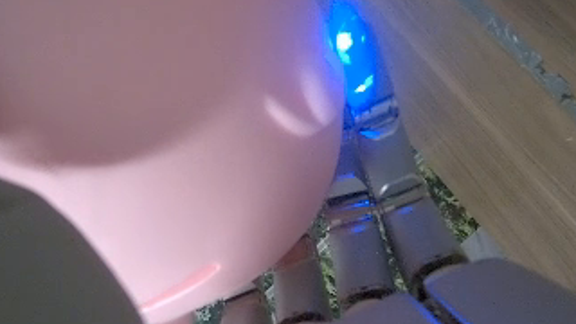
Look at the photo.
(1) distance camera point (513, 231)
[millimeters] Tell me briefly.
Solution: 450 millimeters.
(2) Is point (506, 15) more in the foreground than point (519, 162)? Answer yes or no.
Solution: Yes.
(3) Estimate the depth separation of point (431, 184) relative to point (530, 177). [millimeters] Tell me briefly.
Solution: by 175 millimeters
(4) Need depth of point (452, 2) from the camera. [millimeters] Tell me briefly.
Solution: Around 337 millimeters.
(5) How far is point (476, 231) from where the picture was taken? [millimeters] Answer in a sentence.
Solution: The camera is 517 millimeters from point (476, 231).
